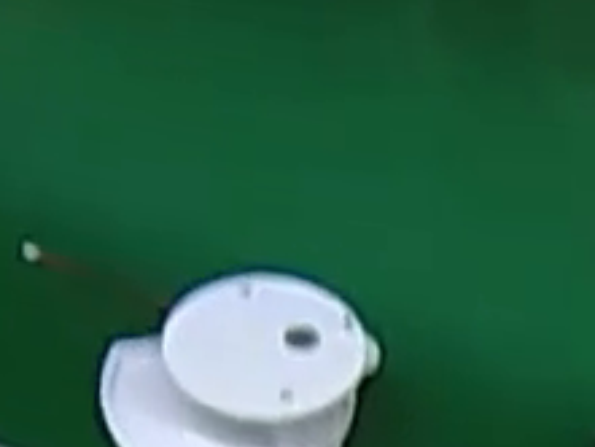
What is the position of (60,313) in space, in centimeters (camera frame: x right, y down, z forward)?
(-12.3, 4.7, 94.3)

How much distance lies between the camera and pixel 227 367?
57.4 cm

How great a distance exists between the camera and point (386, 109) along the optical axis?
1.039 metres

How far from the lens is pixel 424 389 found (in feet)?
3.427

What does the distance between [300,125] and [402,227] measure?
3.33 inches

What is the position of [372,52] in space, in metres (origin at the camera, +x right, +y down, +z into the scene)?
(0.043, -0.097, 1.039)

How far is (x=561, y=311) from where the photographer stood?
1.061 m

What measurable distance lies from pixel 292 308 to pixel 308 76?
446 millimetres

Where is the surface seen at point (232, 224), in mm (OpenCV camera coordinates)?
(-36, 1, 1002)

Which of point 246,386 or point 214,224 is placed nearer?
point 246,386

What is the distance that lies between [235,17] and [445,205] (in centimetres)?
16.2

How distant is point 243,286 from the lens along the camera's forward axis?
1.980 feet

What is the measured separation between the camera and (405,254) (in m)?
1.046

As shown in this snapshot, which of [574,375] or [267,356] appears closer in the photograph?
[267,356]

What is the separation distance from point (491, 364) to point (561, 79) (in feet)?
0.551

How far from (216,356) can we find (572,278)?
0.518m

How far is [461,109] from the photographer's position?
104.9 cm

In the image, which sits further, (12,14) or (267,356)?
(12,14)

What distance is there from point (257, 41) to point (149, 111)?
0.266 ft

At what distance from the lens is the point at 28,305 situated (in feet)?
3.057

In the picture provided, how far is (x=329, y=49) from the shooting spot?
103.1cm
